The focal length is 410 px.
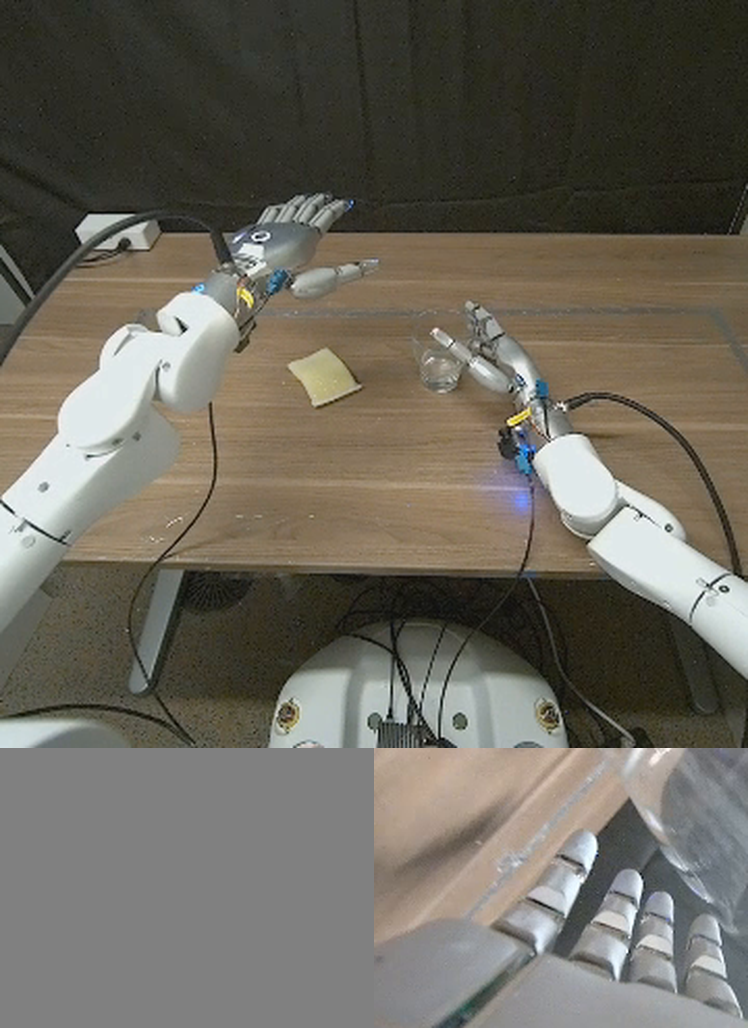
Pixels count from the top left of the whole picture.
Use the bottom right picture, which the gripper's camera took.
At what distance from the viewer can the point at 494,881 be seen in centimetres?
29.9

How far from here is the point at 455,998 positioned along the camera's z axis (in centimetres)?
7.0

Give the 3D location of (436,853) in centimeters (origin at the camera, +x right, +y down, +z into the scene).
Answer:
(-4.4, -1.2, 18.3)

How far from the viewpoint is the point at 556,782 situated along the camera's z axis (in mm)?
243

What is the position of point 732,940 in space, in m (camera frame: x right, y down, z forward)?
(0.234, 0.069, 0.537)

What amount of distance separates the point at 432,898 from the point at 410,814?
84mm

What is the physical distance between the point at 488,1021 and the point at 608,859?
0.501 meters

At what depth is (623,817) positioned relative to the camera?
1.845 ft

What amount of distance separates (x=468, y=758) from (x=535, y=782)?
7.4 centimetres

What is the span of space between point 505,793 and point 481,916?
17.0cm

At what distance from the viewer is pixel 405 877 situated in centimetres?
17.7

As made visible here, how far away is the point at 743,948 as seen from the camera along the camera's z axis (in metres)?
0.537

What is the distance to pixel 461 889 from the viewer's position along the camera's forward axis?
25.0 centimetres

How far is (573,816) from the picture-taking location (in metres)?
0.358

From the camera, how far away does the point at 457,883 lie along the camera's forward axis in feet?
0.778

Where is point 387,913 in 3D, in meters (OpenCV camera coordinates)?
(-0.063, 0.009, 0.192)
